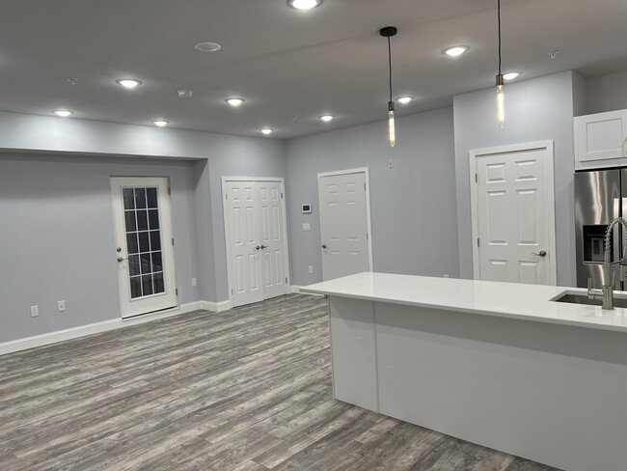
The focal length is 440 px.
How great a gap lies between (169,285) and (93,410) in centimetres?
327

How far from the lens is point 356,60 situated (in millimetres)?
3676

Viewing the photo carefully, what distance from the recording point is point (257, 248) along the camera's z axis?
726 cm

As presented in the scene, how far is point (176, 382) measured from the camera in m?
3.92

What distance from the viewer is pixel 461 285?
3039 mm

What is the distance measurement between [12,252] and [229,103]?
3014 mm

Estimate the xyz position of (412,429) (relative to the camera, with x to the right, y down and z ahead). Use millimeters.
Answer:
(641, 1254, 2885)

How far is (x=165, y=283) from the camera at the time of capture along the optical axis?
6.60 meters

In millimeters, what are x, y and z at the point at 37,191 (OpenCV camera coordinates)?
(-3271, -519, 5266)

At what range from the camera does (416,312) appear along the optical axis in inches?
112

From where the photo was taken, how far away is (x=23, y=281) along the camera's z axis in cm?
516

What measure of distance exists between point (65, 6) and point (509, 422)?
3390 mm

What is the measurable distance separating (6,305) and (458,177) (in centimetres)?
533

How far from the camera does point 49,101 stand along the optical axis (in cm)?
443

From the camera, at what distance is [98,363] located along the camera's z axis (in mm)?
4559

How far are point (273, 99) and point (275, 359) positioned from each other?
2737 mm

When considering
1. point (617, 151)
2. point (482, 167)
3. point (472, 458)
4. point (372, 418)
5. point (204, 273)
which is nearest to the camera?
point (472, 458)

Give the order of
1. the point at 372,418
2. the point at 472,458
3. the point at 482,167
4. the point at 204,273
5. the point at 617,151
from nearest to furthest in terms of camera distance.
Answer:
the point at 472,458
the point at 372,418
the point at 617,151
the point at 482,167
the point at 204,273

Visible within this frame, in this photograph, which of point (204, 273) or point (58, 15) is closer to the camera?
point (58, 15)

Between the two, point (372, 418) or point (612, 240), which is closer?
point (372, 418)

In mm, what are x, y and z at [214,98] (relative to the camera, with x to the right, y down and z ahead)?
(-1036, -1430, 4660)

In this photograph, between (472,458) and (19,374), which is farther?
(19,374)

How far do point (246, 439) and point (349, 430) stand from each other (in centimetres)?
67
